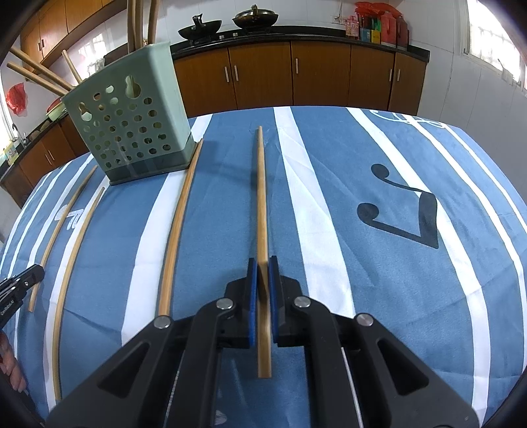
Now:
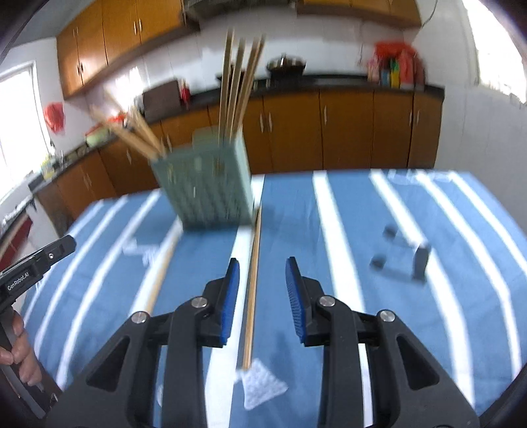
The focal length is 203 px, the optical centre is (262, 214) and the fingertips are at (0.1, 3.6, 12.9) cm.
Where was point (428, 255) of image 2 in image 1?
[435, 204]
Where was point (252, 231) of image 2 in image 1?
[186, 171]
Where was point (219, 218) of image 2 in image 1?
[145, 162]
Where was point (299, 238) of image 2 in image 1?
[248, 175]
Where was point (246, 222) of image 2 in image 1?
[177, 160]
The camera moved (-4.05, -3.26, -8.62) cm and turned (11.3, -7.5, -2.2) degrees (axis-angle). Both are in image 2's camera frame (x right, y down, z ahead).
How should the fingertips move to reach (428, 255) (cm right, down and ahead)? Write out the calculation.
In image 1: (435, 204)
Lens distortion: too large to triangulate
Depth by eye ≈ 21.2 cm
Right of the camera ≈ 23.6 cm
Down from the camera ≈ 5.9 cm
From the fingertips = (right, down, depth) − fingertips = (23.6, 5.9, 21.2) − (0.1, 3.6, 12.9) = (23.5, 2.3, 8.3) cm
Between the fingers? no
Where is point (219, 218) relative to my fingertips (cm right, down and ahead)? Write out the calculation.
In image 1: (145, 162)
Lens distortion: too large to triangulate
Depth by eye ≈ 31.1 cm
Right of the camera ≈ -6.8 cm
Down from the camera ≈ 0.6 cm
From the fingertips = (right, down, depth) − fingertips = (-6.8, 0.6, 31.1) − (0.1, 3.6, 12.9) = (-6.9, -3.0, 18.2) cm
Between the fingers? no
